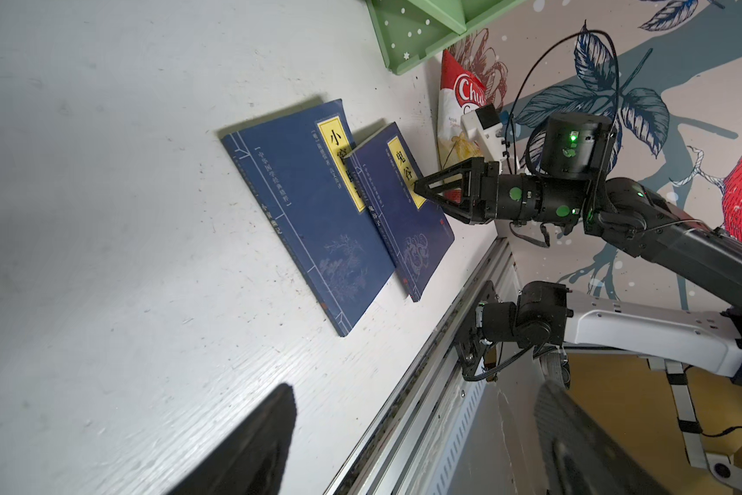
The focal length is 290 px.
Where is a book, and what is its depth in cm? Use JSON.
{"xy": [287, 153], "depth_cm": 25.4}
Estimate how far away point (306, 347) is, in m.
0.248
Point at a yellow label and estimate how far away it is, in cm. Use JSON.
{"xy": [330, 127], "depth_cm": 29.8}
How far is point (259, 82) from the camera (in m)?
0.255
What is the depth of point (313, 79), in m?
0.308
